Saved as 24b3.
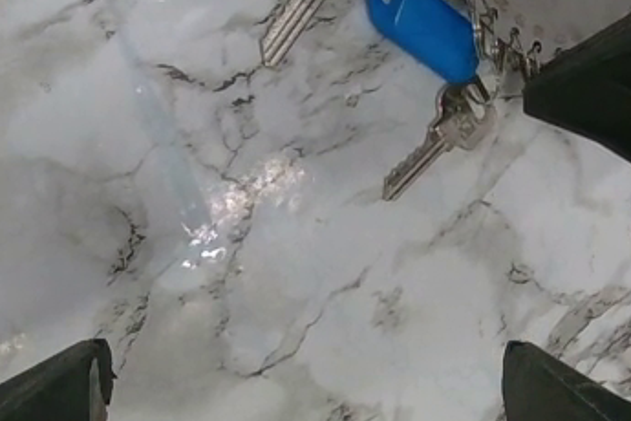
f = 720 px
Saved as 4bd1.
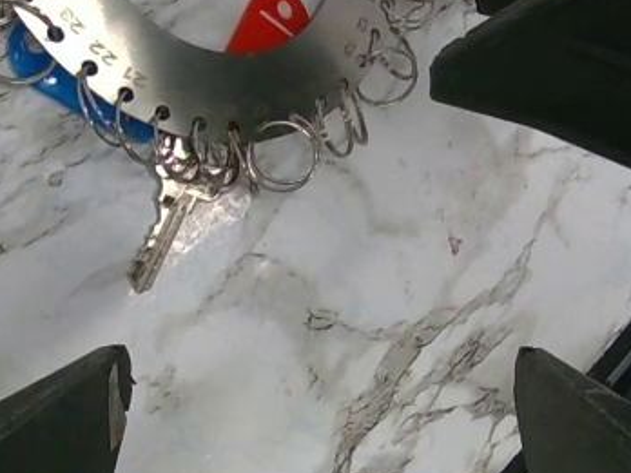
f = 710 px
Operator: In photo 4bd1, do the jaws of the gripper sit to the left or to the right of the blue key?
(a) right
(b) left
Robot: (a) right
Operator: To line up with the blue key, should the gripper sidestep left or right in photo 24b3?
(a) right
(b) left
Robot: (a) right
